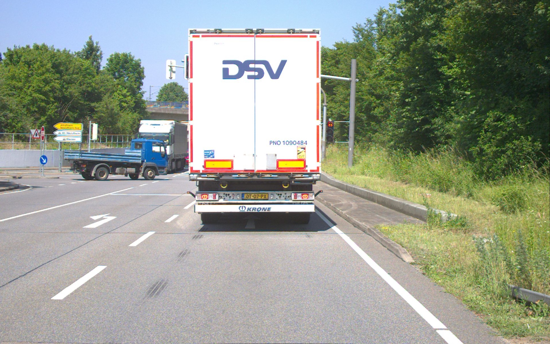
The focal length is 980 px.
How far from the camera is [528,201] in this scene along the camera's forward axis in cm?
2056

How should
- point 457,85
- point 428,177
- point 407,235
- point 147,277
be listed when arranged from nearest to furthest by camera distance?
point 147,277 < point 407,235 < point 428,177 < point 457,85

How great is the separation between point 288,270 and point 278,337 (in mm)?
4727

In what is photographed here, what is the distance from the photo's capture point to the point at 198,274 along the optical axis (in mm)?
12258

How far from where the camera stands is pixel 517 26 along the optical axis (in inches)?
1025

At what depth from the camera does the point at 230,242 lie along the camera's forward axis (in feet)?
55.4

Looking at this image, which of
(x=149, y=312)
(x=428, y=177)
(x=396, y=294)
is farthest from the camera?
(x=428, y=177)

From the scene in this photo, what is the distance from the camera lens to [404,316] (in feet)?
30.1

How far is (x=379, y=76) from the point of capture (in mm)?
56839

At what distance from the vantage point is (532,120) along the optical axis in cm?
2386

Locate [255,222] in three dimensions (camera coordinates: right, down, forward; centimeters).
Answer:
(-39, 120, 2180)

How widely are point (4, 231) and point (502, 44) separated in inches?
675

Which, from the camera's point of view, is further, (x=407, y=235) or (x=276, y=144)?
(x=276, y=144)

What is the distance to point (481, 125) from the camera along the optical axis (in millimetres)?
28563

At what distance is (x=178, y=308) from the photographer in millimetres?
9670

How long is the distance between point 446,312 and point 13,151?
7186 cm

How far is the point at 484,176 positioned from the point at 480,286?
14.9 meters

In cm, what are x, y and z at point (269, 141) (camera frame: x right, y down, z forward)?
(-8, -52, 1907)

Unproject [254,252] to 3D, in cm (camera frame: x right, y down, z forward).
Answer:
(-29, 129, 1519)

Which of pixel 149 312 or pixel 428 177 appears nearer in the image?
pixel 149 312

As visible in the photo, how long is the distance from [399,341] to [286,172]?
1088 cm

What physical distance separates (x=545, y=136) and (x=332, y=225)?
5.99m

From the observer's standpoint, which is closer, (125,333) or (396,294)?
(125,333)
